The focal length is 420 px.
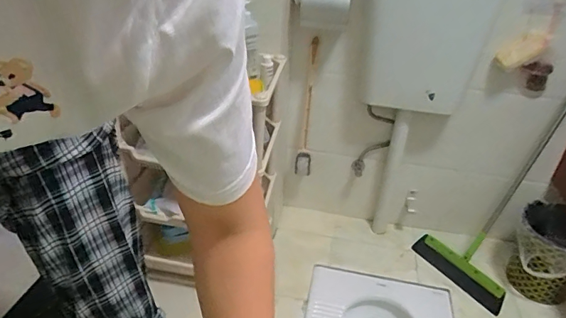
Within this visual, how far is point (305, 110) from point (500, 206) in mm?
741

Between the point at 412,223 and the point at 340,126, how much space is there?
450 mm

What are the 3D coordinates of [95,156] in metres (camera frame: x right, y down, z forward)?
(-0.257, -0.003, 0.572)

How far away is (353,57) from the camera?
1.237m

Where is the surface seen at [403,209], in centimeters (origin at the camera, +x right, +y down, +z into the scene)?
(43.6, 18.4, 150.6)

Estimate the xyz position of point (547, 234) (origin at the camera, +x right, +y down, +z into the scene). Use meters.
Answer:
(0.765, 0.219, 1.203)

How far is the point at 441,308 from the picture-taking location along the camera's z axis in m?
1.290

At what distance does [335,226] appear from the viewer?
1.525 m

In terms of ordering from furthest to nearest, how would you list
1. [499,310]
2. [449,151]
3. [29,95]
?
[449,151]
[499,310]
[29,95]

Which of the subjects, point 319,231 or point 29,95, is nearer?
point 29,95

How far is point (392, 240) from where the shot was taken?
150.6cm

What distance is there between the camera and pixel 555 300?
1.249m

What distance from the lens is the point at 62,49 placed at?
0.717ft

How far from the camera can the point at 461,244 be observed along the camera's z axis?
1400 millimetres

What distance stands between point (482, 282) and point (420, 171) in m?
0.402

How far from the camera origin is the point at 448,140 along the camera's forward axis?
1.369 m

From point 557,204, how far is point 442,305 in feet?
1.529

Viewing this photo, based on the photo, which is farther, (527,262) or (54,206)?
(527,262)

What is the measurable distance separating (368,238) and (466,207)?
35.0cm

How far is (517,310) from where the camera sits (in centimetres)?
127.4

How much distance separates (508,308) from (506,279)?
125 millimetres

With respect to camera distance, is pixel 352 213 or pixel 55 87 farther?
pixel 352 213

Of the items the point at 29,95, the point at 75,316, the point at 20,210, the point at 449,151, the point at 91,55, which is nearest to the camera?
the point at 91,55
